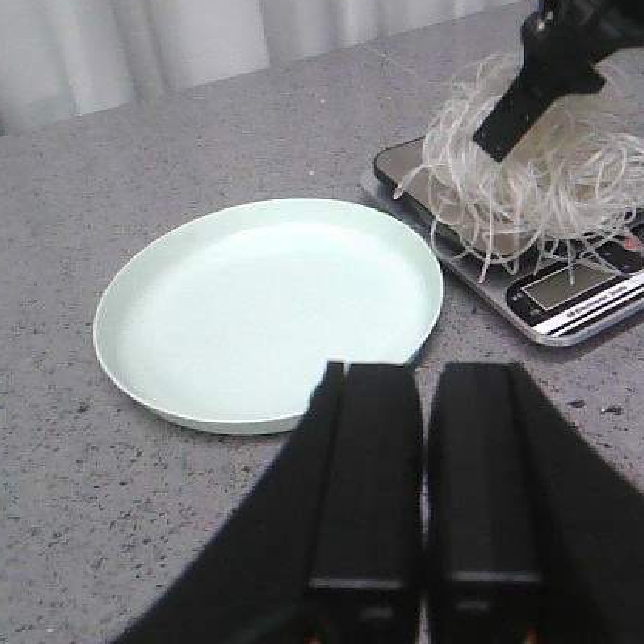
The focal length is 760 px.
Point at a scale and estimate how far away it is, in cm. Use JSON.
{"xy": [556, 305], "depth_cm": 39.2}
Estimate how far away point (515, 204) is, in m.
0.401
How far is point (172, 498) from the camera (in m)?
0.329
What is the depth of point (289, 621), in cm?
6.5
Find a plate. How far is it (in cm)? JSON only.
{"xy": [220, 326], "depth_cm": 41.4}
